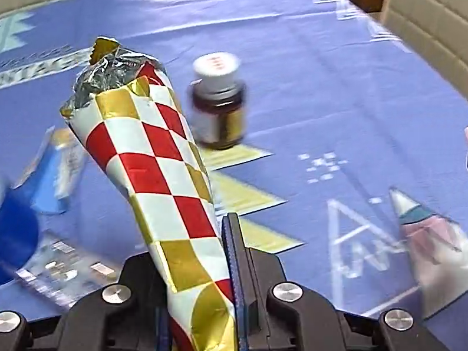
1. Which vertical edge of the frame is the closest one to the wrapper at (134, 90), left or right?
left
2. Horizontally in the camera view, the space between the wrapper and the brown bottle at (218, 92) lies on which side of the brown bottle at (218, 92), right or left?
left
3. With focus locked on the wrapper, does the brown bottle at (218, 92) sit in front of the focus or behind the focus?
behind the focus
